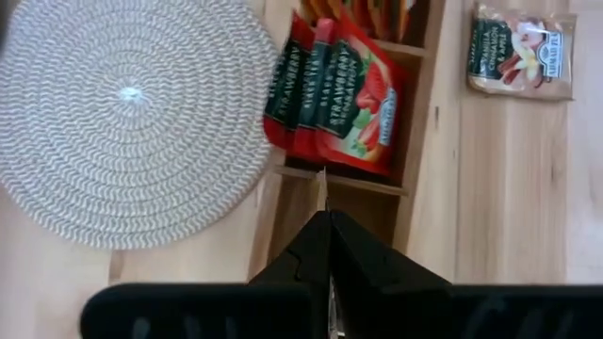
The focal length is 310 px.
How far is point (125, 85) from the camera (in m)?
0.200
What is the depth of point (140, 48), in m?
0.202
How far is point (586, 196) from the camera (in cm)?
20.9
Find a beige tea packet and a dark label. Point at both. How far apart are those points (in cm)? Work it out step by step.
Beige tea packet: at (522, 42), depth ≈ 21.0 cm
Dark label: at (491, 52), depth ≈ 21.0 cm
Offset in the image plane ≈ 2.3 cm
Depth offset = 21.0 - 21.0 = 0.0 cm
Distance = sqrt(offset in the image plane^2 + depth offset^2) = sqrt(2.3^2 + 0.0^2) = 2.3 cm
